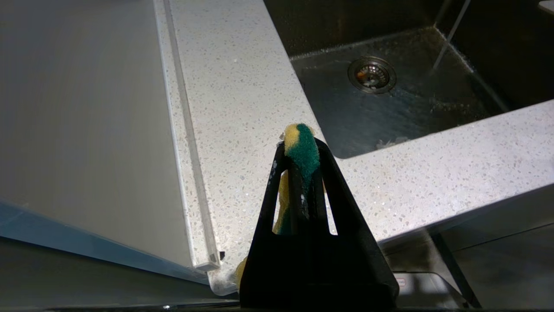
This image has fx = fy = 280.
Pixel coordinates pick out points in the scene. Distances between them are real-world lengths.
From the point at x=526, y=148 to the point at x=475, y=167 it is 7.1 centimetres.
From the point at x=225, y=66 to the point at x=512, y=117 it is 38.9 centimetres.
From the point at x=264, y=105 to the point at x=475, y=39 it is 63.2 centimetres.
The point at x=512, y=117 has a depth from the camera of 35.3 centimetres.
